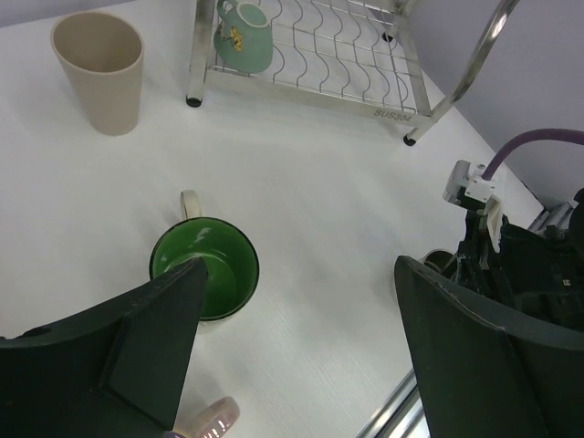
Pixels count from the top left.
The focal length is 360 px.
Sliding the glossy green-lined mug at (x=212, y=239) straight sideways in the image until it meets the beige cup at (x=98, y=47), which direction would it travel: right or left?
left

If the gripper were directly over the beige cup but should be over the glossy green-lined mug, which way should it shift to correct the error, right or left?
right

